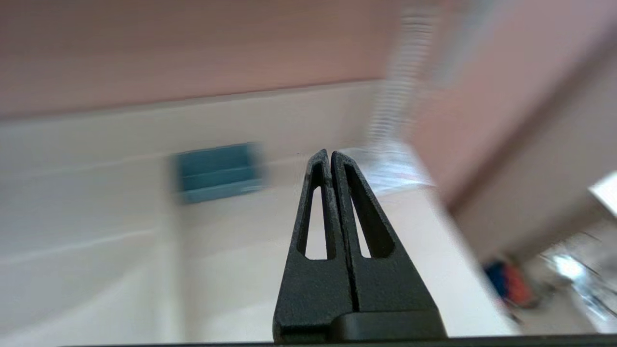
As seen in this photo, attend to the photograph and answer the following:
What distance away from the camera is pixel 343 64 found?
1.365 ft

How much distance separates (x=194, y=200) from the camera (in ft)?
1.418

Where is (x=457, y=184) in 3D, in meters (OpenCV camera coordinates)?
(0.399, 0.025, 0.832)

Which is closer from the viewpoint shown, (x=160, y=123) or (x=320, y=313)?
(x=320, y=313)

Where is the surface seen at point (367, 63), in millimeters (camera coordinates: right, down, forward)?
(79, -154, 426)

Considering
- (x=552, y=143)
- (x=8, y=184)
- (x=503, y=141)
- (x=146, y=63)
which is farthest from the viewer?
(x=503, y=141)

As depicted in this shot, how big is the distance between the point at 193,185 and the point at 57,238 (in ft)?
0.529

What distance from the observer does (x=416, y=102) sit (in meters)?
0.479

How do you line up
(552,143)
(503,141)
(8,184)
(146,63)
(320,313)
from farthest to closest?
(503,141), (552,143), (8,184), (146,63), (320,313)

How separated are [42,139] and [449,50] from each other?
518mm

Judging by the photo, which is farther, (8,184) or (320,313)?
(8,184)

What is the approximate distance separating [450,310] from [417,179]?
20.2 centimetres

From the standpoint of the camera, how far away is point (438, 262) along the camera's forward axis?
0.429 metres

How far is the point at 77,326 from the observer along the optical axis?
37.2 centimetres

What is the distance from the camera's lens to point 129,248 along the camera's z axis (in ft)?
1.177

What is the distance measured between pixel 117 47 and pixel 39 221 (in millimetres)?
219

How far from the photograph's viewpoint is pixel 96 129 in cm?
36.5

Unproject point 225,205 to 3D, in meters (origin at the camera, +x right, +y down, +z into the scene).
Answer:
(-0.122, 0.044, 0.445)

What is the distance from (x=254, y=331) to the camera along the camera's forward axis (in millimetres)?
355

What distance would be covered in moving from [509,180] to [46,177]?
3.066 feet

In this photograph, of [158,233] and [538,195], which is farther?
[538,195]

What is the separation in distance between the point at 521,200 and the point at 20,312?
0.968m

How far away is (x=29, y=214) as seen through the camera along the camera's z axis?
35.6 cm
